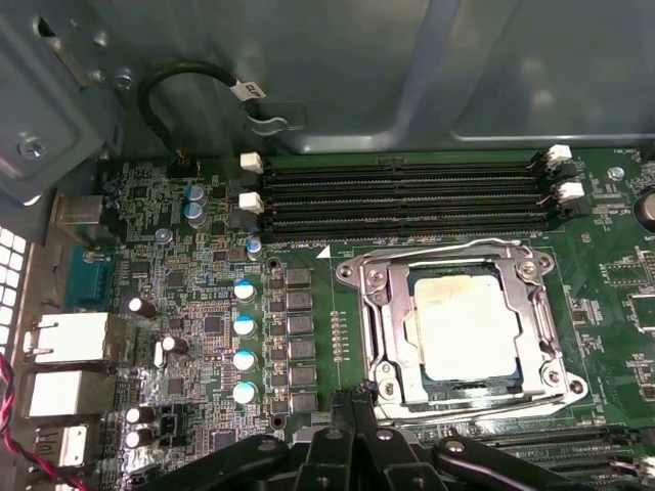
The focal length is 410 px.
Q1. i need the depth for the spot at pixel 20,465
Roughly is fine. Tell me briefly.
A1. Maybe 5 inches.

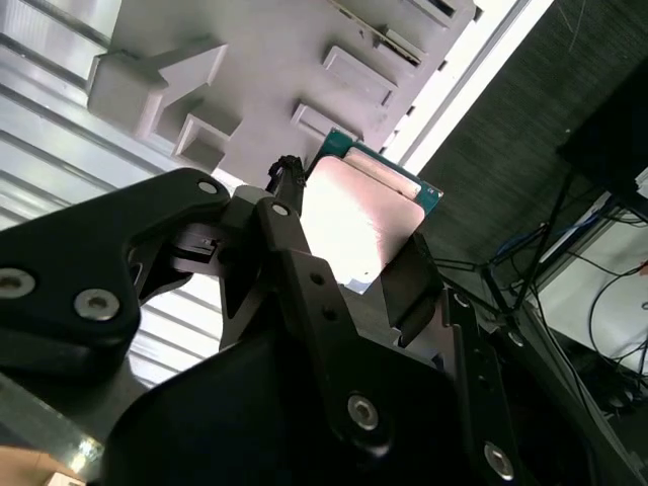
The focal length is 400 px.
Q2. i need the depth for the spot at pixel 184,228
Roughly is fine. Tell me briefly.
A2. Maybe 4 inches.

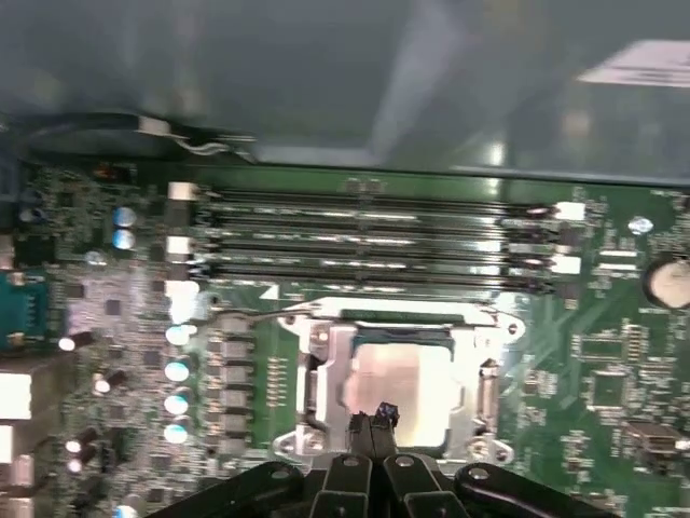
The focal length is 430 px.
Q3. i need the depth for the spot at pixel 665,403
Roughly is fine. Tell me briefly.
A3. Maybe 7 inches.

